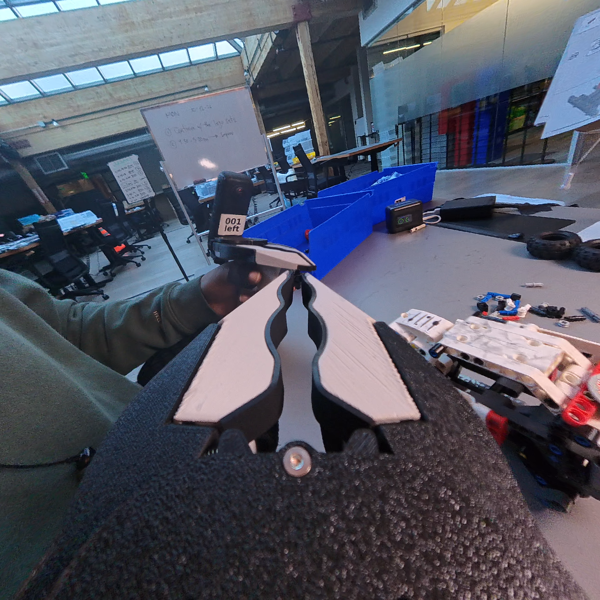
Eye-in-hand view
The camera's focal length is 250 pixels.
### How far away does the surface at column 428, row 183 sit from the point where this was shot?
Roughly 28.5 inches.

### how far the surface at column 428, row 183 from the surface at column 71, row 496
Roughly 35.1 inches.

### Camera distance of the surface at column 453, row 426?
Roughly 2.5 inches.

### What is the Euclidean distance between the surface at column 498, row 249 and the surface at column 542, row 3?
Roughly 174.5 inches.

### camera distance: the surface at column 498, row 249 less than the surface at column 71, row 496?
No.

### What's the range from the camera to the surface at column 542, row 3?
Roughly 105.7 inches.

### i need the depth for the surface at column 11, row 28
Roughly 137.8 inches.

